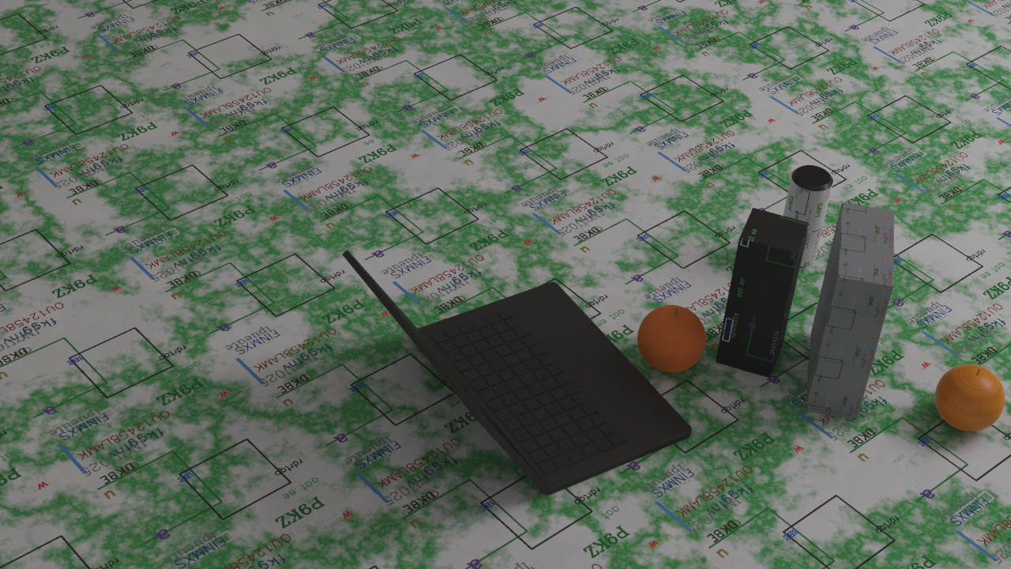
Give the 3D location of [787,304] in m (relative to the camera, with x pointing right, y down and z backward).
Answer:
(0.333, 0.024, -2.051)

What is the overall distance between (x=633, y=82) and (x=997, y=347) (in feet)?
2.311

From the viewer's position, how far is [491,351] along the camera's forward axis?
2.104 meters

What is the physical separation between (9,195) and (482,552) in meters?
0.860

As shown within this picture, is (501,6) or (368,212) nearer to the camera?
(368,212)

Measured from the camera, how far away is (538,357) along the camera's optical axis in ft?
6.892

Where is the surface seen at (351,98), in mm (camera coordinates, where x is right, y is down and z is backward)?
(-223, -270, -2519)

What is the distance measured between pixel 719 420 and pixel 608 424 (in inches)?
5.45

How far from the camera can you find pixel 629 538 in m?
1.905

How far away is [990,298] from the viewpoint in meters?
2.262

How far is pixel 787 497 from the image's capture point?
77.45 inches

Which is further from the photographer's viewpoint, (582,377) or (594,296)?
(594,296)

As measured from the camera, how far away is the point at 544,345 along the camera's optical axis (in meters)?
2.119

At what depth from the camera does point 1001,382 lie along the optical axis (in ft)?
6.716

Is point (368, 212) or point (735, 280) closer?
point (735, 280)

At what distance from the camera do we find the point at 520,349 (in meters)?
2.109

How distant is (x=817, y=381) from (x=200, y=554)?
29.14 inches
